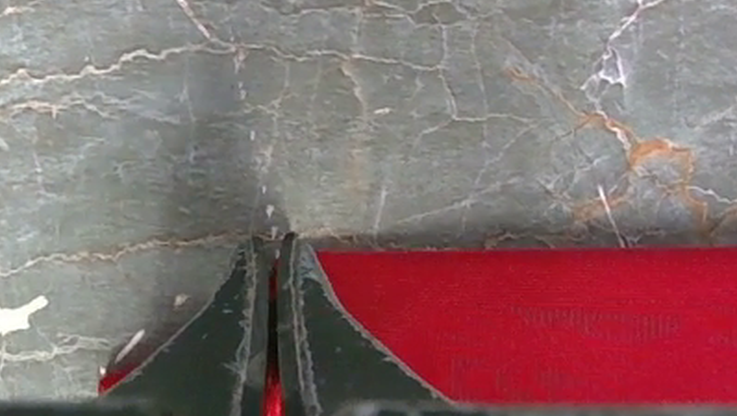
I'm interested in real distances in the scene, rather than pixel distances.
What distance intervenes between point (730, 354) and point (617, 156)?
58 millimetres

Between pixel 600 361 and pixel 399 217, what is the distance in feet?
0.193

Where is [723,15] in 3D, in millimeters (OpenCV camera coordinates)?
(74, -41, 175)

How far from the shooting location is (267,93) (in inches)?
5.85

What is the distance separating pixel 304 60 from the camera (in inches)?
5.87

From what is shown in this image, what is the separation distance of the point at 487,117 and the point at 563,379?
61 millimetres

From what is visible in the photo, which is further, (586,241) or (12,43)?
(586,241)

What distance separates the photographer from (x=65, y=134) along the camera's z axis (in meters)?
0.139

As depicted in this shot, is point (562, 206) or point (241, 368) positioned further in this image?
point (562, 206)

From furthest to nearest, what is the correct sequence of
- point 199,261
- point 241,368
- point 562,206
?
point 562,206 → point 199,261 → point 241,368

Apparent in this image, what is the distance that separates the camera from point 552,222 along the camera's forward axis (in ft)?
0.574

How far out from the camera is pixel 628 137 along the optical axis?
0.175m

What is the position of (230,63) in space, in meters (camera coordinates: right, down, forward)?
(-0.026, -0.027, 0.145)

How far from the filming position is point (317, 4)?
0.147m

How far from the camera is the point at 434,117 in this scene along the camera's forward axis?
16.0 centimetres

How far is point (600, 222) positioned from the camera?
17.9cm

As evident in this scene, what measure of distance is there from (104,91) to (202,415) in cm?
8.3

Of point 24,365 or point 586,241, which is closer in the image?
point 24,365

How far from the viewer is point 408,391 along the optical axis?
0.084 metres

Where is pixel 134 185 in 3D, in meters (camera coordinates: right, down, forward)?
(-0.044, -0.004, 0.145)

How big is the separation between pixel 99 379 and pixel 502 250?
0.086 meters

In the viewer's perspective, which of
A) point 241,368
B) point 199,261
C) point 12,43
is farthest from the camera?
point 199,261
